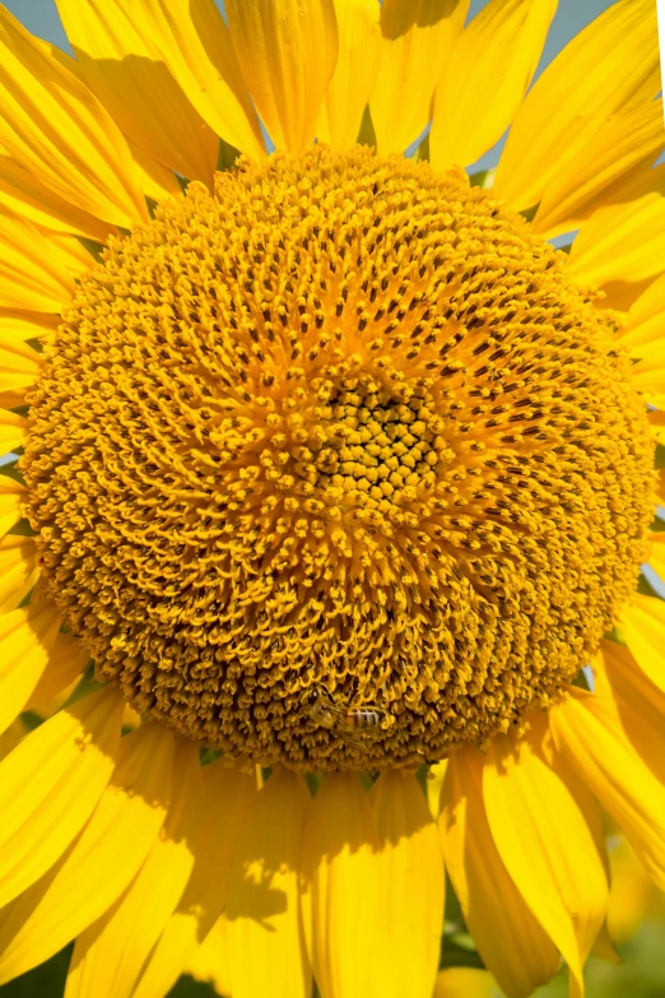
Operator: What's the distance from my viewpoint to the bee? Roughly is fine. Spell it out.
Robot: Twenty-six centimetres.
